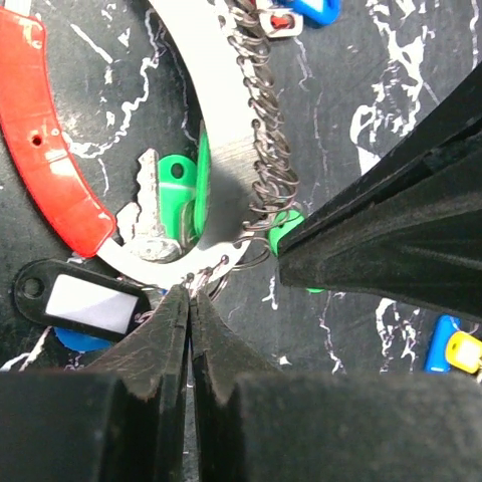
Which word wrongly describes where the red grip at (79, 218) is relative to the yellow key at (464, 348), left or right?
right
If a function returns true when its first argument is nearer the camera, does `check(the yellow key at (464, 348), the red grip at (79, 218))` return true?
no
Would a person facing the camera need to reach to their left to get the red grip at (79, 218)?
no
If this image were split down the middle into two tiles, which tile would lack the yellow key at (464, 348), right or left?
left
